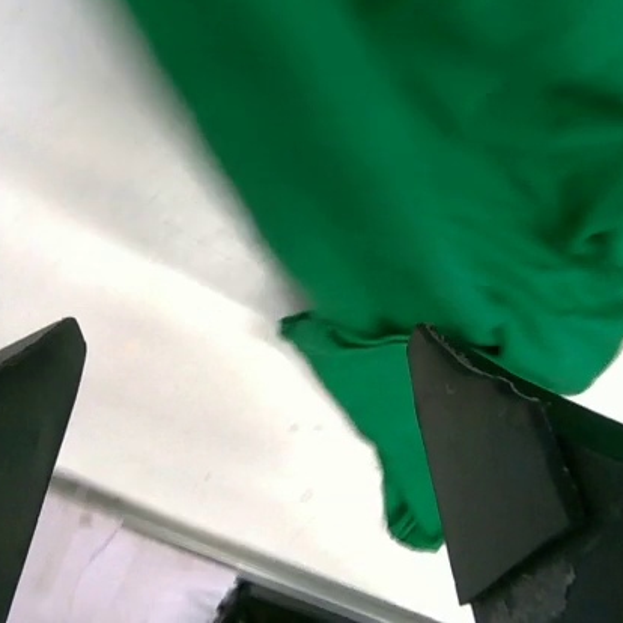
gripper has to go left to reach the cloth at (471, 107)? Answer: No
Tell me the distance from the camera to the cloth at (471, 107). Tell me briefly. Answer: About 0.290 metres.
